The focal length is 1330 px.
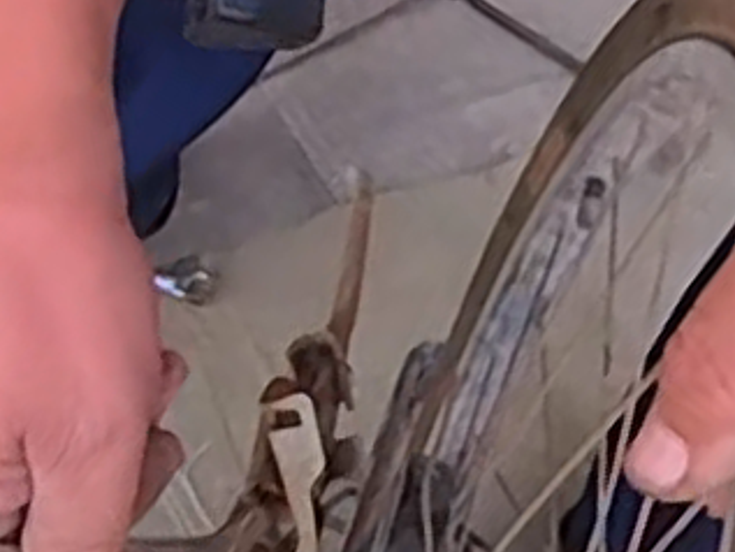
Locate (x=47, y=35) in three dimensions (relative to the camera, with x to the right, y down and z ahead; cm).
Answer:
(-7.2, -5.4, 29.5)

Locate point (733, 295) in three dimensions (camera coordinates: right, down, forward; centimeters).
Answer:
(6.3, 0.3, 24.1)

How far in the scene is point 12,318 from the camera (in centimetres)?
29.7

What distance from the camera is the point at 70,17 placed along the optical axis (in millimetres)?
297

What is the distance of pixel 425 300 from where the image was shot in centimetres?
93.7

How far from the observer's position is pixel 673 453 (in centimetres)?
25.1

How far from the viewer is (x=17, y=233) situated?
295 mm

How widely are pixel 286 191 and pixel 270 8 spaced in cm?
63.2

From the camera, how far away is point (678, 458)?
0.25 meters

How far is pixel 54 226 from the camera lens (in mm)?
299

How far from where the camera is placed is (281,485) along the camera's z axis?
17.55 inches

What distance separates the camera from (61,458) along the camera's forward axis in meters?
0.30

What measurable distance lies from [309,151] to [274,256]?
0.09m

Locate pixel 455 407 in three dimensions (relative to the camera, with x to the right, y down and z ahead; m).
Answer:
(0.040, 0.061, 0.633)

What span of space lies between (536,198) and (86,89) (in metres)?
0.31
